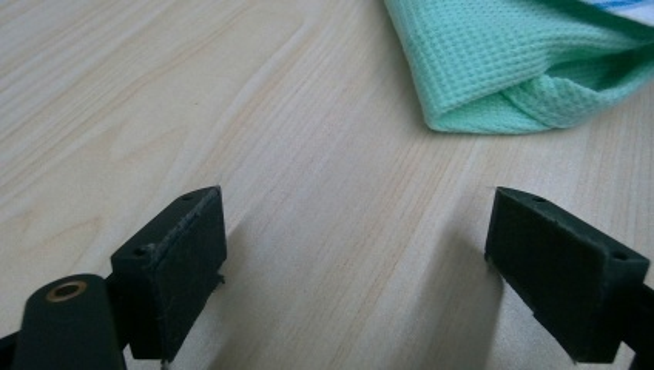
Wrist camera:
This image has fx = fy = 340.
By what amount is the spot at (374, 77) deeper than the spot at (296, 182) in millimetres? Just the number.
21

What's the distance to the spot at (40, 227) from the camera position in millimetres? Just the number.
107

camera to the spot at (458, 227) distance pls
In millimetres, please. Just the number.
108

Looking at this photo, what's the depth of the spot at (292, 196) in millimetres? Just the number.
112

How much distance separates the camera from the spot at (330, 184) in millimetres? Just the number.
114

